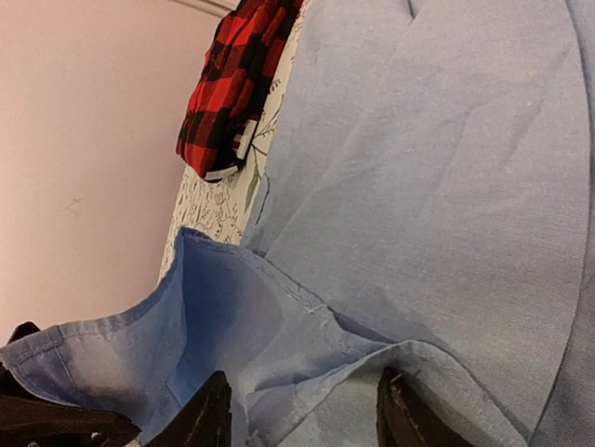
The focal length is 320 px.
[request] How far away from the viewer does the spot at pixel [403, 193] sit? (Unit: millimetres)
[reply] The spot at pixel [403, 193] sits about 100 millimeters away.
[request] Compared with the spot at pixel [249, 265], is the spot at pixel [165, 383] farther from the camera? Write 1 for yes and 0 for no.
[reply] 0
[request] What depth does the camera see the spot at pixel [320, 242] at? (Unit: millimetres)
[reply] Around 139 millimeters.
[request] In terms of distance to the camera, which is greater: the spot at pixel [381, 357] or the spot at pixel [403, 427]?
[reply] That's the spot at pixel [381, 357].
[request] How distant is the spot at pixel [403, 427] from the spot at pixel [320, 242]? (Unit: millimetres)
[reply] About 86 millimeters apart.
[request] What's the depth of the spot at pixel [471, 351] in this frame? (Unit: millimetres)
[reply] I'd estimate 67 millimeters.
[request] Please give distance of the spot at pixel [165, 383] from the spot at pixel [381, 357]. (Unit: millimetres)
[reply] About 95 millimeters.
